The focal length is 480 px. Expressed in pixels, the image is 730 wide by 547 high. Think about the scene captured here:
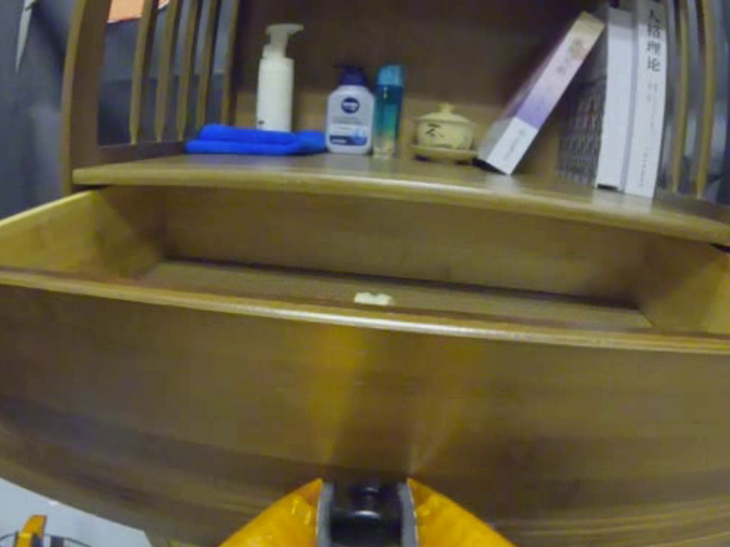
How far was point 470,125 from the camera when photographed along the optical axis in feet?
1.772

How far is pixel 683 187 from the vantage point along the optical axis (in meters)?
0.387

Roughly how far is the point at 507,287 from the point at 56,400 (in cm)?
38.5

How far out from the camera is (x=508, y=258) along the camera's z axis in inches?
16.64

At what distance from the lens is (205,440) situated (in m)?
0.142

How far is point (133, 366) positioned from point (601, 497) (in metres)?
0.172

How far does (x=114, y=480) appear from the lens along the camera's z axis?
0.505 feet

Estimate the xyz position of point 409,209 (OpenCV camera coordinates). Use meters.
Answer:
(0.039, -0.065, 0.413)

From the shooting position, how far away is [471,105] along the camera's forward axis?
59.6 centimetres

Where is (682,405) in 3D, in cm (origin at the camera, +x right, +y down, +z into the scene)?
(10.5, 4.8, 12.5)

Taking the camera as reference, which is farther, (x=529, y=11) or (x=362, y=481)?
(x=529, y=11)

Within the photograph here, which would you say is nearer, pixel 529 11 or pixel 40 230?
pixel 40 230

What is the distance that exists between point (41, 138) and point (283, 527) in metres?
1.216

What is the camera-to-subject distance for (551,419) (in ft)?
0.424

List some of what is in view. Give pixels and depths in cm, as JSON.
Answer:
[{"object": "small dark knob", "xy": [367, 508], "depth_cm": 12.3}, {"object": "wooden drawer", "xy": [384, 393], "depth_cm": 13.0}, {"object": "counter", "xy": [415, 184], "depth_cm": 31.1}]

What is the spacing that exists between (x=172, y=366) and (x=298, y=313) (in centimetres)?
4.6

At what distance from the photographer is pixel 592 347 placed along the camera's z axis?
12.2 centimetres

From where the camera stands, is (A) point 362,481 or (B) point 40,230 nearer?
(A) point 362,481
